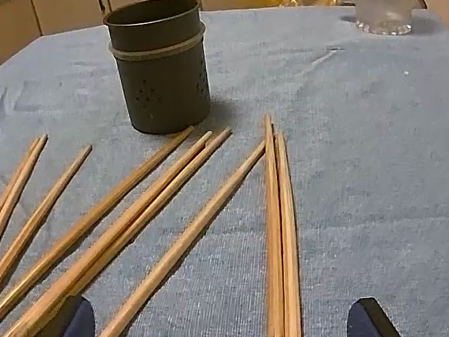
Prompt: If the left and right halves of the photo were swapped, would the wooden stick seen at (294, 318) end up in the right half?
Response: no

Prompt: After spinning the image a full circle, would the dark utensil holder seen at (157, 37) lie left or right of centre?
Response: left

